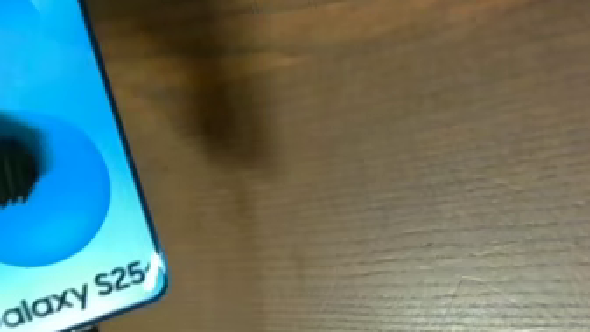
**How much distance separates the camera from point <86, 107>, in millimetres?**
It's 193 mm away.

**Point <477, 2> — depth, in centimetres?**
Estimated at 22.4 cm.

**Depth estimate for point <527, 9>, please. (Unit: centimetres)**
Its depth is about 21.6 cm.

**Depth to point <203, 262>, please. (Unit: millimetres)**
That's 292 mm.

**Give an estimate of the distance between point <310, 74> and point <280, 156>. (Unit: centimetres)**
They're about 4.0 cm apart.

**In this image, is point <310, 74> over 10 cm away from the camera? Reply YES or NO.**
YES

